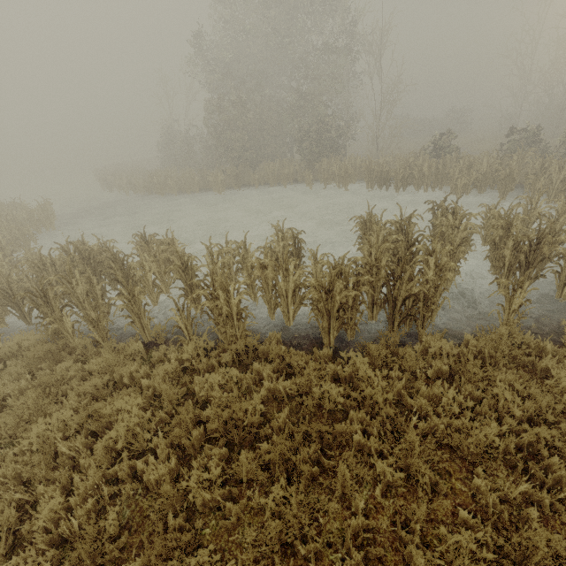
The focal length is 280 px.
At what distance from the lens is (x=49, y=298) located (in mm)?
6867

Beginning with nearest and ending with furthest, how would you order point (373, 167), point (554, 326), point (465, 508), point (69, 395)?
point (465, 508) < point (69, 395) < point (554, 326) < point (373, 167)

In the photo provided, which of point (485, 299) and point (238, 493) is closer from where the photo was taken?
point (238, 493)

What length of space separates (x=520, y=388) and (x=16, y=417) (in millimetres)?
8300

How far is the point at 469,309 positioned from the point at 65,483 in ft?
27.6

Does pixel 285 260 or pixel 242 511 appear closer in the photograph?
pixel 242 511

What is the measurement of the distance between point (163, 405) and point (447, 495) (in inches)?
178

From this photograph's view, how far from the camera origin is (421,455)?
145 inches

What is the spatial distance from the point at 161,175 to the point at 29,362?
71.4ft

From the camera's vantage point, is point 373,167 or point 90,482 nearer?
point 90,482

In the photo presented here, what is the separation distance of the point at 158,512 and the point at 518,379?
19.3 ft

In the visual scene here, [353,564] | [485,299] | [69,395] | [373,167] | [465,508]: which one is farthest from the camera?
[373,167]

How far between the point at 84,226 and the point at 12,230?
4146mm

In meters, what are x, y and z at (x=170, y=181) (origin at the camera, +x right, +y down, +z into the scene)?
(-9.21, -8.27, 23.12)

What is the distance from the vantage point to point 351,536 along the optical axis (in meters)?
3.31

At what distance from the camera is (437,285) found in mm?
5758

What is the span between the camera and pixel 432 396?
14.8 ft

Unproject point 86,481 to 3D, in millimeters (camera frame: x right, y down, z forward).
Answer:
(-2678, 2702, 3852)

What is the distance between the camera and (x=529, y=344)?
211 inches

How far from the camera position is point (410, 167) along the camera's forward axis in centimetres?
1684

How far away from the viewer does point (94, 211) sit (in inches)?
862

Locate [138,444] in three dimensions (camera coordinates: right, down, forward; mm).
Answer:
(-2291, 2557, 4484)

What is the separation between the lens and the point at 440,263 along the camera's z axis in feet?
20.0
